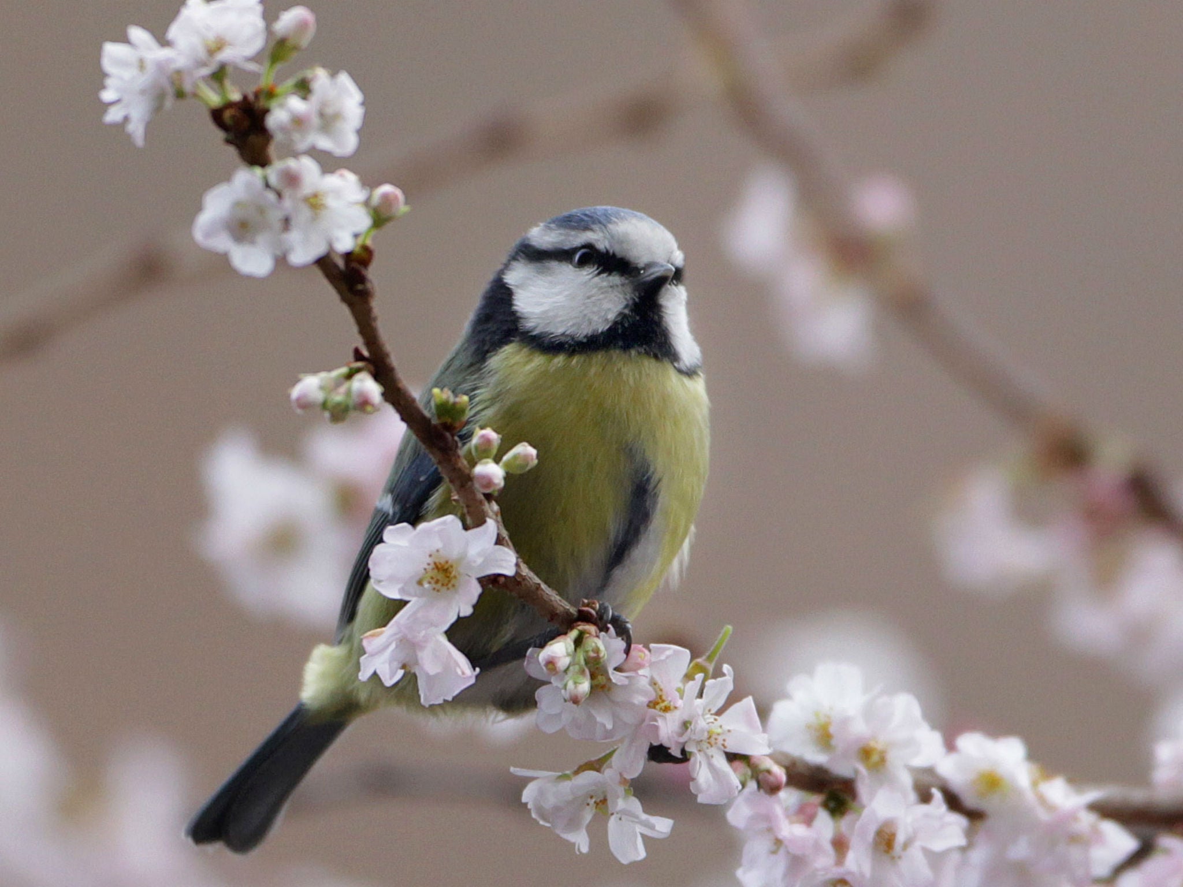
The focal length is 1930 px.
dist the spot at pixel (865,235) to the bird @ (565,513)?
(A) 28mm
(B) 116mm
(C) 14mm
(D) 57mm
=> (B)
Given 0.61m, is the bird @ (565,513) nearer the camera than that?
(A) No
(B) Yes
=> (B)
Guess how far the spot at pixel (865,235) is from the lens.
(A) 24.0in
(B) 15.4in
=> (B)
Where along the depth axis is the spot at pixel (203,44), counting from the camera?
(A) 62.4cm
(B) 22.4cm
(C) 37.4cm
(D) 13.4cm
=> (B)
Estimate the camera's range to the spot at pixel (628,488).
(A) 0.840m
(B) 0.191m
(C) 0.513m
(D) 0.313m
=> (D)
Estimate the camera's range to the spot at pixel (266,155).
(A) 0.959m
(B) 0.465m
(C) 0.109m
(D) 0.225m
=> (D)
